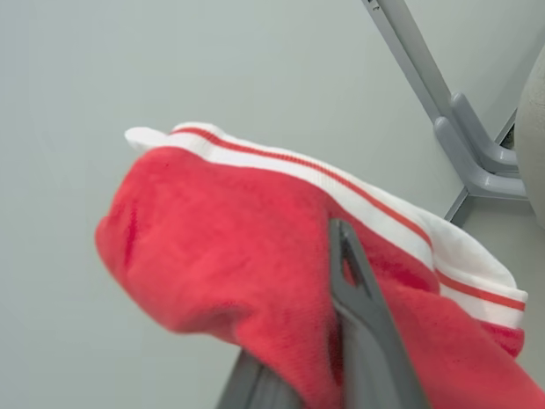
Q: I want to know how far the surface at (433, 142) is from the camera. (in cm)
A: About 73.9cm.
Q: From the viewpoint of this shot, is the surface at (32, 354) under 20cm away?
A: No.
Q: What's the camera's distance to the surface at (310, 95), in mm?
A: About 605mm.
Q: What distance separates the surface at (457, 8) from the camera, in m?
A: About 0.732m.
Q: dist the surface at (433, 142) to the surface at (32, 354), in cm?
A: About 65.5cm.
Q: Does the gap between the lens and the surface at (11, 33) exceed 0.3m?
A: Yes.
